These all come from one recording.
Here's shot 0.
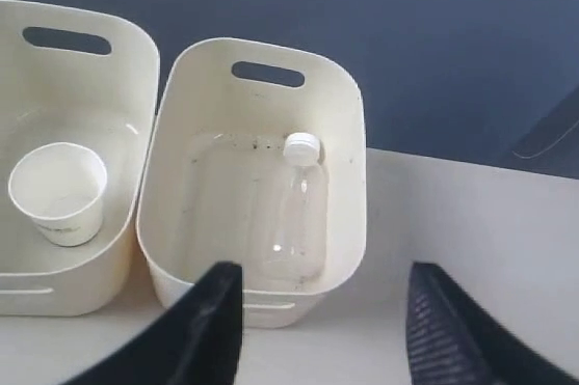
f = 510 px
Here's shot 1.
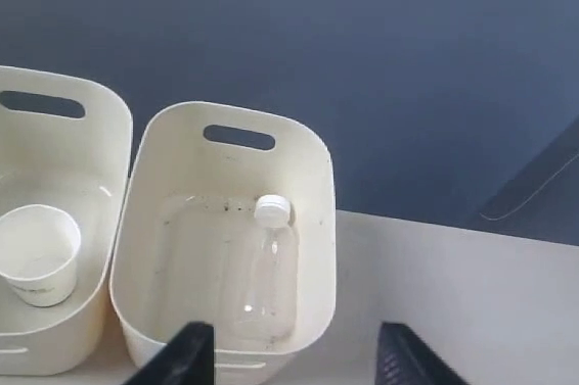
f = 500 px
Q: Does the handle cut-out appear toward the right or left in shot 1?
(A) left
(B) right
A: A
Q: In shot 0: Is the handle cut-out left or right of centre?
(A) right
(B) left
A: B
